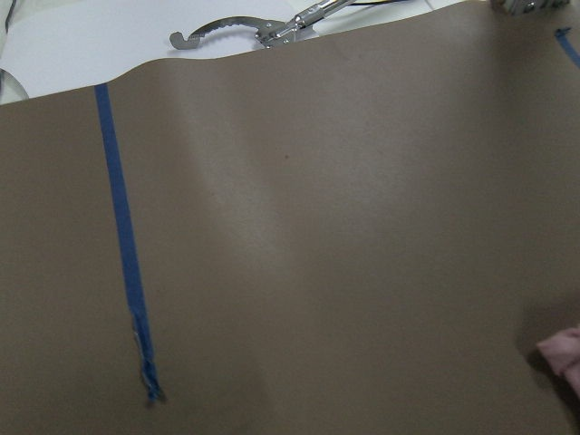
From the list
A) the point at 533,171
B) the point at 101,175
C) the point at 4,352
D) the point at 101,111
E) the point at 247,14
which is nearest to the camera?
the point at 4,352

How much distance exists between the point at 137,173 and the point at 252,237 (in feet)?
0.297

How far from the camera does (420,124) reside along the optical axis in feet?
1.115

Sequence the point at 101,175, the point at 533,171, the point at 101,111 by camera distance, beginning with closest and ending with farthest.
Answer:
the point at 101,175, the point at 101,111, the point at 533,171

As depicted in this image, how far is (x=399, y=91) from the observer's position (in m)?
0.353

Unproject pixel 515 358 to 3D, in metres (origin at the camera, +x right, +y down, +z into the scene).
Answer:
(0.140, 0.087, 0.263)

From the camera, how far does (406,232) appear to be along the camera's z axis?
293mm

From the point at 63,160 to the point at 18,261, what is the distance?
7.3cm

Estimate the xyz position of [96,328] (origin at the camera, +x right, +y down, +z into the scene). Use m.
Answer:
(-0.110, 0.061, 0.238)

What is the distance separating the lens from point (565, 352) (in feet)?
0.876

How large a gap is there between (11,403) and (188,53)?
276mm

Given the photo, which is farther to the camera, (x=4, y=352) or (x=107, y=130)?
(x=107, y=130)

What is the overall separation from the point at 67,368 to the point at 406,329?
0.196m

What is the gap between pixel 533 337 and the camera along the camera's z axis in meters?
0.270

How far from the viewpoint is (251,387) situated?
0.235 meters

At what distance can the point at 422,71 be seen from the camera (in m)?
0.368

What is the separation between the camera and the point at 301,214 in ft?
0.945

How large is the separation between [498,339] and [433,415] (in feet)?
0.220

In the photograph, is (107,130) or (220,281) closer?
(220,281)

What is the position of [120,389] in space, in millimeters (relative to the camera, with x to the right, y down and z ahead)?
(-91, 91, 226)

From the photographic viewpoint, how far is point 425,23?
15.62 inches

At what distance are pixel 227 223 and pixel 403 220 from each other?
0.402ft

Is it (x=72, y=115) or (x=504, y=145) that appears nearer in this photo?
(x=72, y=115)
